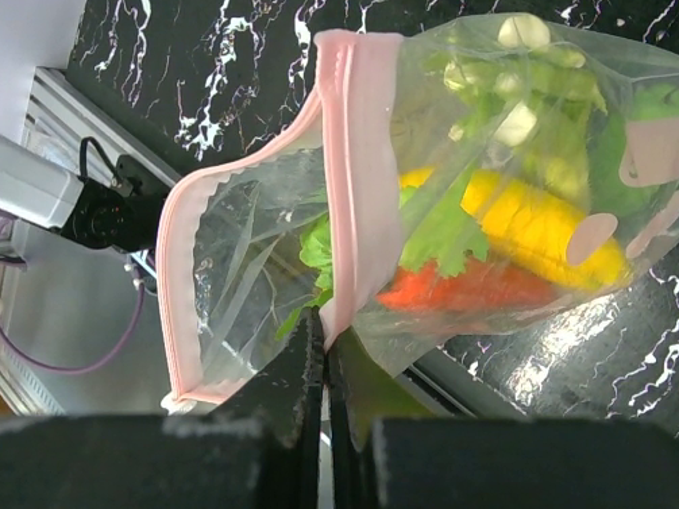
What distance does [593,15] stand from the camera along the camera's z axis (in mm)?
373

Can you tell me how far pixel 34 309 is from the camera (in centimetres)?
83.0

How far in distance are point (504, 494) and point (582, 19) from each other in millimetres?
424

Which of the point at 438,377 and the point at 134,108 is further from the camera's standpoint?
the point at 134,108

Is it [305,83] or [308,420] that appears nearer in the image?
[308,420]

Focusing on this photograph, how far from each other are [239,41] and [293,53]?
0.070m

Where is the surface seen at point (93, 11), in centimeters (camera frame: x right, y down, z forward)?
(-30.4, -30.0, 64.1)

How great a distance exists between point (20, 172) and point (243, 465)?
1.619ft

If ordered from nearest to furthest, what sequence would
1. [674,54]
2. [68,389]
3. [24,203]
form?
[674,54] → [24,203] → [68,389]

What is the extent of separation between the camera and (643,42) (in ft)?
1.181

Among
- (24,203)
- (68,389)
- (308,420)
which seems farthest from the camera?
(68,389)

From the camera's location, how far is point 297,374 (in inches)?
3.80

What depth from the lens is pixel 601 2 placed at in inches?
14.52

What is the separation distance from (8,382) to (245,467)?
108.3 cm

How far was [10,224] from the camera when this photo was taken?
2.675ft

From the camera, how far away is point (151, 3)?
0.589m

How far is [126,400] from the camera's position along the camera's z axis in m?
0.744

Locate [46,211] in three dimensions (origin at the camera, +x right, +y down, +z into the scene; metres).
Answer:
(-0.264, -0.039, 0.469)

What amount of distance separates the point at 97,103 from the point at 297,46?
0.321m

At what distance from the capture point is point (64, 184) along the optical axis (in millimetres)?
477

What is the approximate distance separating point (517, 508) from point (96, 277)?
2.554 feet

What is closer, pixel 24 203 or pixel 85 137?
pixel 24 203

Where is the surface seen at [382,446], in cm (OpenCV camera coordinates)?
(0.3, 1.3, 3.6)
